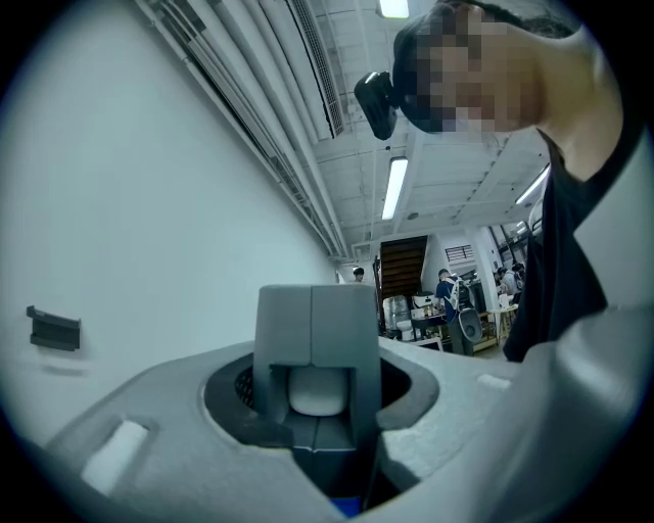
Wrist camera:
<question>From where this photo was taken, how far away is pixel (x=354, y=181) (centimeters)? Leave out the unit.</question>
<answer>199.9</answer>
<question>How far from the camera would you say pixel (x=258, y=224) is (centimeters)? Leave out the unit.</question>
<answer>123.3</answer>
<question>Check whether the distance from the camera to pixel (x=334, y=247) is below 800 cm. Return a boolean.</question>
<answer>True</answer>
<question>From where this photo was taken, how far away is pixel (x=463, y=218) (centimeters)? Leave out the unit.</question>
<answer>268.7</answer>
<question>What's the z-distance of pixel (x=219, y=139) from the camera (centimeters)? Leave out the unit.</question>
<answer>81.5</answer>
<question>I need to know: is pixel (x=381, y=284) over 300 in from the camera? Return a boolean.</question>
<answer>False</answer>
